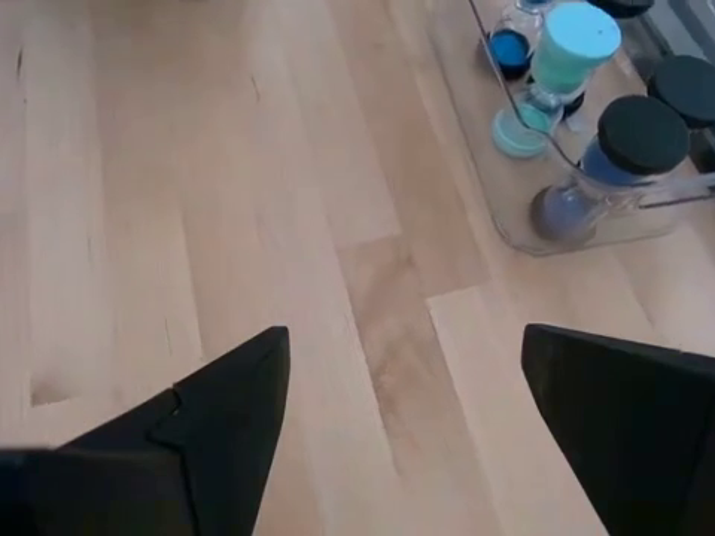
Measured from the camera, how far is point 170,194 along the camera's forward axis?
327mm

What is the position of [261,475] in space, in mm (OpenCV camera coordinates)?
(-17, 37, 86)

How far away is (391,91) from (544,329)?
313mm

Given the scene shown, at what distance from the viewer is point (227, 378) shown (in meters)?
0.08

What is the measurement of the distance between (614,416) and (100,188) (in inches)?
13.21

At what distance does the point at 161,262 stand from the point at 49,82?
0.17 m

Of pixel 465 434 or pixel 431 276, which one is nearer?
pixel 465 434

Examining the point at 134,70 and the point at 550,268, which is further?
the point at 134,70

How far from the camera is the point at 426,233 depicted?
329 millimetres

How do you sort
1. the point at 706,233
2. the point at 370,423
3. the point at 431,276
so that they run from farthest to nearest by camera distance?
the point at 706,233 > the point at 431,276 > the point at 370,423

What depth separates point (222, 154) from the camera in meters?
0.34

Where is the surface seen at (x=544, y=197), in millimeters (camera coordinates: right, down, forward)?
(129, -49, 332)

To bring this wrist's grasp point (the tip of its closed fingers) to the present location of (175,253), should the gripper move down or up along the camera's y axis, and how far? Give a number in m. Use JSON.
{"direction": "up", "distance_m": 0.027}

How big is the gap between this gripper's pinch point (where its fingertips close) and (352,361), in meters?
0.19

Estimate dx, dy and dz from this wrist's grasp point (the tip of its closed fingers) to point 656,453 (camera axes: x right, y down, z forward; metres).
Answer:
(0.029, 0.007, -0.043)

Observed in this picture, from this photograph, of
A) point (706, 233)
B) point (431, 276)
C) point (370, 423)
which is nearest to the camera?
point (370, 423)

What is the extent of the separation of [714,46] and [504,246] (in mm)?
278

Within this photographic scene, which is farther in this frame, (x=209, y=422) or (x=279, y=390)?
(x=279, y=390)

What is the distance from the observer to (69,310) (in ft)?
0.96

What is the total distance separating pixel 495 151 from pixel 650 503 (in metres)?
0.32

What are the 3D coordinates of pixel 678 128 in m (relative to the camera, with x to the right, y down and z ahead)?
(0.167, -0.072, 0.247)

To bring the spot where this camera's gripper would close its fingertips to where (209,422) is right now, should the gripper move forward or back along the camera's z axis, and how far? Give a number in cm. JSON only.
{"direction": "back", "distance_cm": 4.3}

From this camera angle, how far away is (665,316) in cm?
31.7

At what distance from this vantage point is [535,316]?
311 millimetres

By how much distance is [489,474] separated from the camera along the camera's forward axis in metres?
0.27

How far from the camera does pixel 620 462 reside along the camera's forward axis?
0.243 feet

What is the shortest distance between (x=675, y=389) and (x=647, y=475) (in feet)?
0.04
